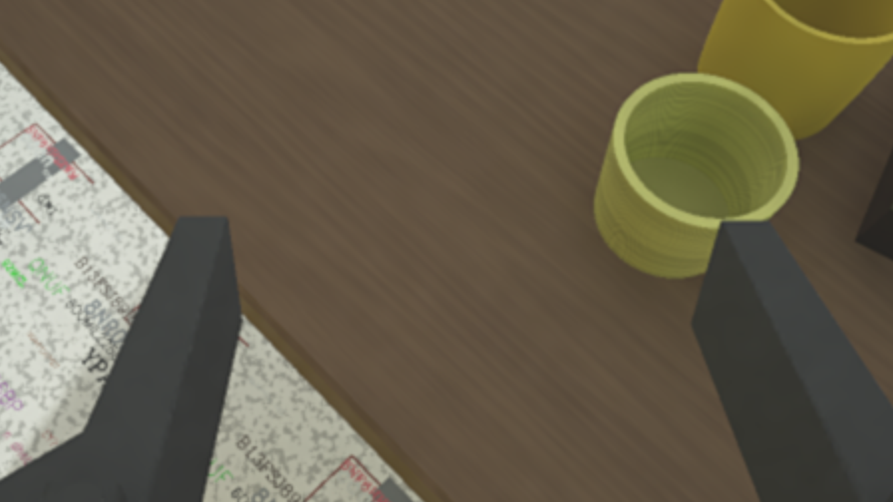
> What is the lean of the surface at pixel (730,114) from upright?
4 degrees
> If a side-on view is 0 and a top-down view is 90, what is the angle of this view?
64 degrees
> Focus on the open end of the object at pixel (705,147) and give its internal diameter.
4 cm
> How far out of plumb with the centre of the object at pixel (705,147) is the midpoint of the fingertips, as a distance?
10 cm
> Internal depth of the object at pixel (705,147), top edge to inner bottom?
4 cm
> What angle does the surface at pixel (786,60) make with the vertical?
1 degree
